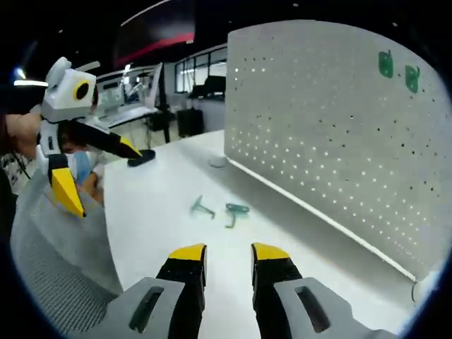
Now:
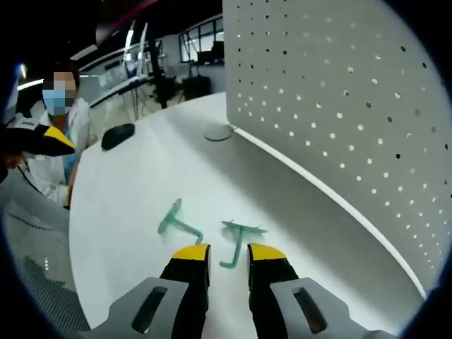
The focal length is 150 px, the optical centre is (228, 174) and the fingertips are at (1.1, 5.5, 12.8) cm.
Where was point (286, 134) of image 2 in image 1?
[269, 167]
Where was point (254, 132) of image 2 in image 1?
[243, 163]
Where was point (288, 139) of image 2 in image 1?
[271, 170]
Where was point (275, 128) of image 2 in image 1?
[261, 163]
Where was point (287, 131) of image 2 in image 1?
[269, 165]
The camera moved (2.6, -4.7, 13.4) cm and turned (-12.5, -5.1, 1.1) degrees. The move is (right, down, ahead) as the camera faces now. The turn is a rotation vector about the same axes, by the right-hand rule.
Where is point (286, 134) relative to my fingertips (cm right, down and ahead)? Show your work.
In image 1: (269, 167)
Lens distortion: small
Without the rotation = (269, 167) rotated by (12.5, 5.1, -1.1) degrees = (285, 132)
Disparity in y = 132 - 134 = -2 px, too small to triangulate
Estimated depth: about 18.6 cm
Right of the camera: about 7.7 cm
Down from the camera: about -5.4 cm
Offset = (right, down, depth) - fingertips = (7.7, -5.4, 18.6) - (1.1, 5.5, 12.8) = (6.6, -10.9, 5.8) cm
Between the fingers? no
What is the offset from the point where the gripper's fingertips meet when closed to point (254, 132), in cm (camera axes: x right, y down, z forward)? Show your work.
In image 1: (243, 163)
Lens distortion: small
Without the rotation = (243, 163) rotated by (12.5, 5.1, -1.1) degrees = (257, 128)
Disparity in y = 128 - 132 = -4 px, too small to triangulate
Estimated depth: about 23.6 cm
Right of the camera: about 4.2 cm
Down from the camera: about -7.0 cm
Offset = (right, down, depth) - fingertips = (4.2, -7.0, 23.6) - (1.1, 5.5, 12.8) = (3.1, -12.5, 10.8) cm
Between the fingers? no
